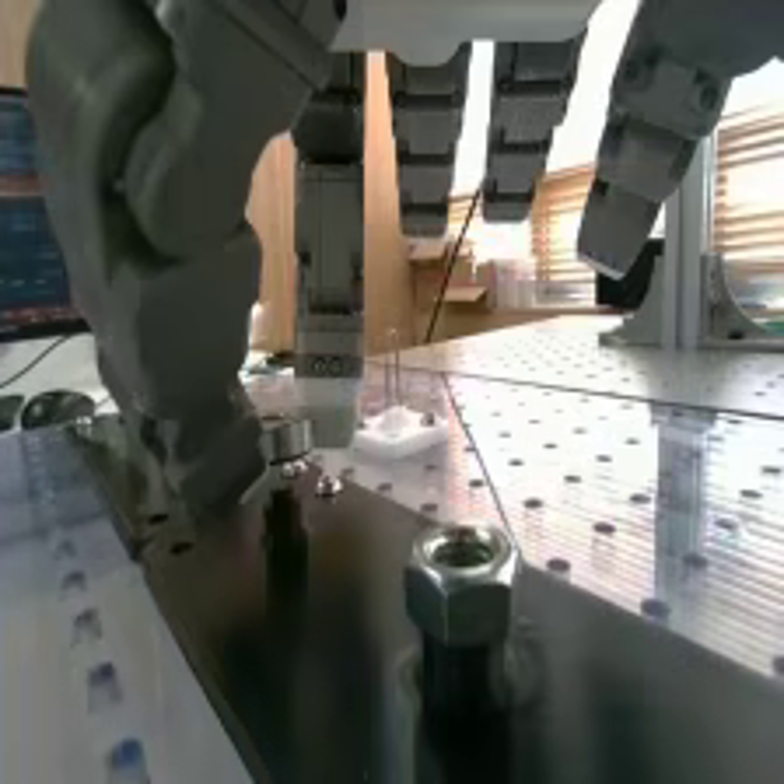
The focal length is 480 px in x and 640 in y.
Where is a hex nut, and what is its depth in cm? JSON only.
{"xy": [460, 579], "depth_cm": 7.6}
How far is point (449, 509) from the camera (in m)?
0.162
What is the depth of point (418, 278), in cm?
357.3
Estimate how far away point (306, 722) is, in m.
0.079
